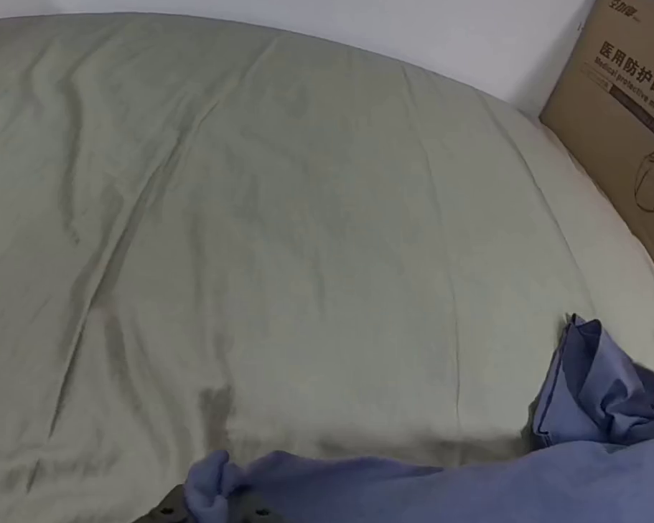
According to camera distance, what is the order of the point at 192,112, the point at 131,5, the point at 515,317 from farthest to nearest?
the point at 131,5 > the point at 192,112 > the point at 515,317

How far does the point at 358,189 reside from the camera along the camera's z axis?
1.349ft

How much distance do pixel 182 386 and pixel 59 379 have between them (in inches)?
2.81

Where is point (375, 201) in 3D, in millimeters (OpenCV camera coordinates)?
(49, -60, 408)

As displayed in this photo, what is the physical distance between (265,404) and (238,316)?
6.3cm

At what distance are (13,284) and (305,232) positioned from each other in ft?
0.743

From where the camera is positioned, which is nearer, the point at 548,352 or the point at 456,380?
the point at 456,380

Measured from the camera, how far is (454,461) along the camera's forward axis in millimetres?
238

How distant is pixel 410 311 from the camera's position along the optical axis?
0.315 metres

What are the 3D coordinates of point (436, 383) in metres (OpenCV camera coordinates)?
(0.079, 0.082, 0.276)

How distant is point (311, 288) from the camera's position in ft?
0.972

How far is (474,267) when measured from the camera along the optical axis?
391 mm

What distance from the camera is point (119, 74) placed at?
462 mm

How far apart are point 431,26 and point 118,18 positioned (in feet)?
2.281

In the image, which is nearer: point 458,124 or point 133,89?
point 133,89

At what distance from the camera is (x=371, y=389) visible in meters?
0.253

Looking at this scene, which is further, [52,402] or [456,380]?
[456,380]

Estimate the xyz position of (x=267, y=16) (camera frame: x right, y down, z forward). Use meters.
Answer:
(-0.100, -0.550, 0.814)

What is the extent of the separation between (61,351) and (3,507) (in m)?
0.096

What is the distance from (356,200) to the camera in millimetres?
396

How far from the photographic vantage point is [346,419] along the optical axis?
0.232 metres

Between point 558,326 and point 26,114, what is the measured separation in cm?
60.5

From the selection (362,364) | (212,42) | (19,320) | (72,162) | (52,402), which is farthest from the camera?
(212,42)
